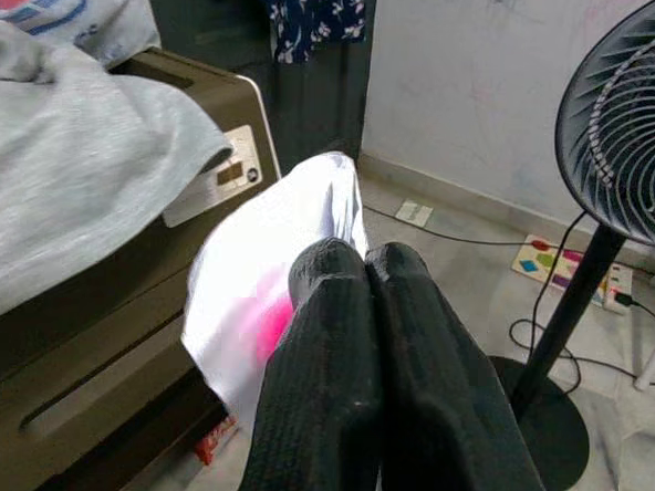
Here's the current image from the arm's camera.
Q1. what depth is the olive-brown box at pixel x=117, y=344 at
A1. 30.3 cm

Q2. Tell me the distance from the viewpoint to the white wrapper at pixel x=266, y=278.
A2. 12.0 cm

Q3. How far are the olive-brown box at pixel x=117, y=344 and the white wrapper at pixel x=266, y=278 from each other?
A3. 22.9 cm

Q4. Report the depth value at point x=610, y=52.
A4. 43.8 cm

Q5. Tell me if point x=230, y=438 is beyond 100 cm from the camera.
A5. No

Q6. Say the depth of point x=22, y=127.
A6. 22.7 cm

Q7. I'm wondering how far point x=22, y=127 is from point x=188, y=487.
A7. 75.9 cm

